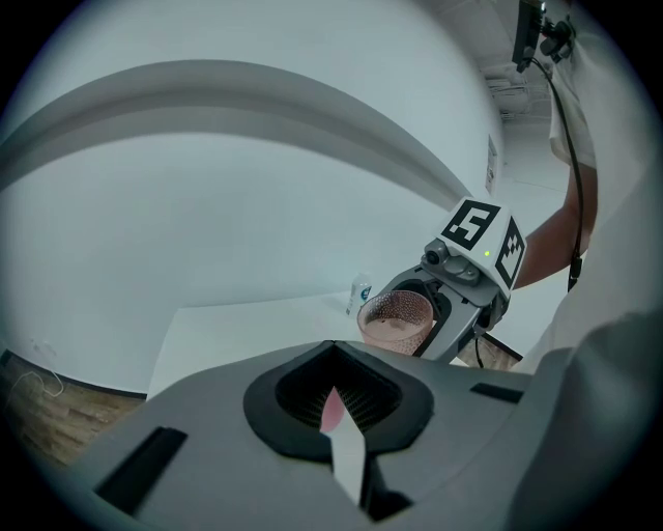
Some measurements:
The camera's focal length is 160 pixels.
[INFO] the surface at (358, 258) camera distance (m): 0.77
[INFO] est. distance the surface at (276, 166) to the surface at (316, 139) (m): 0.19
[INFO] the surface at (400, 213)/the surface at (265, 149) farther from lens: surface at (400, 213)
